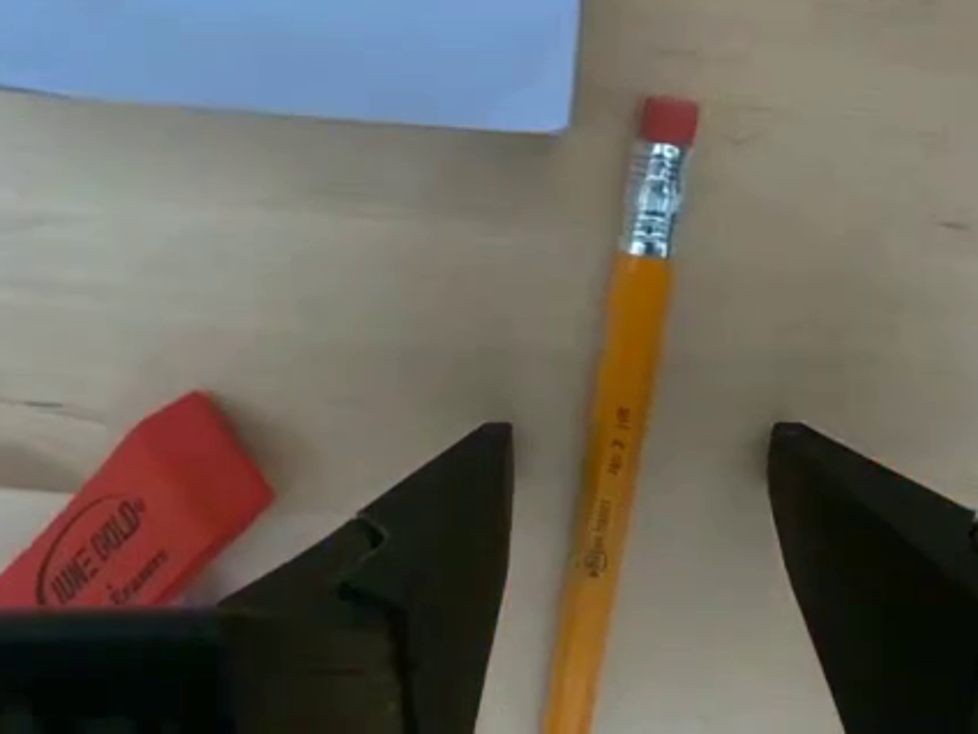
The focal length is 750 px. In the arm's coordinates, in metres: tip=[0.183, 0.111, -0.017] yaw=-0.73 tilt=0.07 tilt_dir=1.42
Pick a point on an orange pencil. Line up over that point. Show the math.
Orange pencil: pixel (614, 458)
Where the gripper would land: (654, 450)
Offset right in the picture: about -0.006 m
Offset up in the picture: about -0.001 m
Picture right, in the arm's axes = (cos(yaw), sin(yaw)) = (cos(-0.73), sin(-0.73)) = (0.745, -0.667)
Picture up, in the arm's axes = (-sin(yaw), cos(yaw)) = (0.667, 0.745)
Move = offset right * picture right + offset up * picture up = -0.006 * (0.745, -0.667) + (-0.001) * (0.667, 0.745) = (-0.005, 0.003) m
Goal = tip + move = (0.183, 0.111) + (-0.005, 0.003) = (0.178, 0.114) m
Length of the move = sqrt((-0.005)^2 + 0.003^2) = 0.006 m
Lined up before the move (within 0.02 m)? 0.006 < 0.02, so yes
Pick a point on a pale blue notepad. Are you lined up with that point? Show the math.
Pale blue notepad: pixel (254, 8)
Where the gripper would land: (654, 450)
Offset right in the picture: about -0.050 m
Offset up in the picture: about 0.060 m
Picture right, in the arm's axes = (cos(yaw), sin(yaw)) = (cos(-0.73), sin(-0.73)) = (0.745, -0.667)
Picture up, in the arm's axes = (-sin(yaw), cos(yaw)) = (0.667, 0.745)
Move = offset right * picture right + offset up * picture up = -0.050 * (0.745, -0.667) + 0.060 * (0.667, 0.745) = (0.003, 0.078) m
Goal = tip + move = (0.183, 0.111) + (0.003, 0.078) = (0.186, 0.189) m
Length of the move = sqrt(0.003^2 + 0.078^2) = 0.078 m
Lined up (within 0.02 m)? 0.078 >= 0.02, so no
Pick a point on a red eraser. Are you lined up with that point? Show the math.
Red eraser: pixel (128, 527)
Where the gripper would land: (654, 450)
Offset right in the picture: about -0.076 m
Offset up in the picture: about -0.011 m
Picture right, in the arm's axes = (cos(yaw), sin(yaw)) = (cos(-0.73), sin(-0.73)) = (0.745, -0.667)
Picture up, in the arm's axes = (-sin(yaw), cos(yaw)) = (0.667, 0.745)
Move = offset right * picture right + offset up * picture up = -0.076 * (0.745, -0.667) + (-0.011) * (0.667, 0.745) = (-0.064, 0.042) m
Goal = tip + move = (0.183, 0.111) + (-0.064, 0.042) = (0.119, 0.153) m
Length of the move = sqrt((-0.064)^2 + 0.042^2) = 0.077 m
Lined up (within 0.02 m)? 0.077 >= 0.02, so no
